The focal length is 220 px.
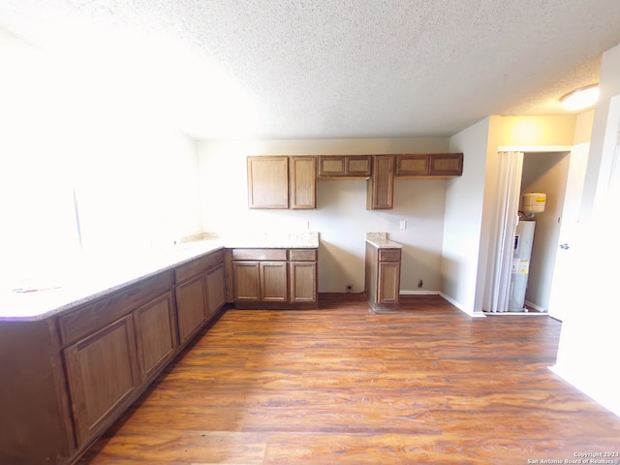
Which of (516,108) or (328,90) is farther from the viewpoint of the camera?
(516,108)

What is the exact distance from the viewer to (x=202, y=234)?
343cm

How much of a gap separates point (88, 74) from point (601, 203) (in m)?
4.01

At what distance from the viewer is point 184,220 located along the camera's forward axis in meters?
3.04

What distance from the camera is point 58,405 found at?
106 cm

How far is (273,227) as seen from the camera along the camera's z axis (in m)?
3.45

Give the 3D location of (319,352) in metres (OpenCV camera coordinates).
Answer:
(0.09, 1.16, 2.09)

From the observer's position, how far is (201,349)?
214 cm

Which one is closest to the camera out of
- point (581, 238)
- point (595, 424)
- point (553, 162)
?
point (595, 424)

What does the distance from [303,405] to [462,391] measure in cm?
120

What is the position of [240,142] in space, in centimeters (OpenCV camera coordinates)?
(-107, -139, 335)

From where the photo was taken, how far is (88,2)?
113 centimetres

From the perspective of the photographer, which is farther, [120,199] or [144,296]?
[120,199]

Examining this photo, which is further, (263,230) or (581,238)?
(263,230)

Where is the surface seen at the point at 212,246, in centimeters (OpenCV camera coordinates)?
(-122, 18, 270)

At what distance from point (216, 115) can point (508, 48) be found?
103 inches

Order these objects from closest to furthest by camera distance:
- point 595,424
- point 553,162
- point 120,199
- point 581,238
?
point 595,424 → point 581,238 → point 120,199 → point 553,162

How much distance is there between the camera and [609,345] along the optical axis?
1.49m

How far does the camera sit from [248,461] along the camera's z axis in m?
1.19

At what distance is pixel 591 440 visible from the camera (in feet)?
4.21

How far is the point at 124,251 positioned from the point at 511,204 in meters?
4.40

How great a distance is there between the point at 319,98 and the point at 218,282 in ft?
7.88

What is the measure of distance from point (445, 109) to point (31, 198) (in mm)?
3668
